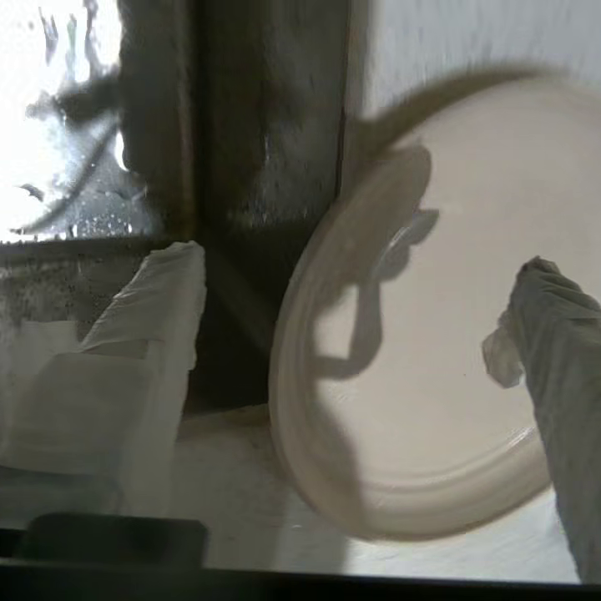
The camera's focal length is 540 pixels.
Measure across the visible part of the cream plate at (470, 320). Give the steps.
True size ≈ 20.3 cm
Endpoints: (358, 537), (590, 90)
Size in pixels = √((590 − 358)² + (537 − 90)²) = 504 px
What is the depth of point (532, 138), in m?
0.212
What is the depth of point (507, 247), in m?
0.237
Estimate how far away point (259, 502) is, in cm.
23.7
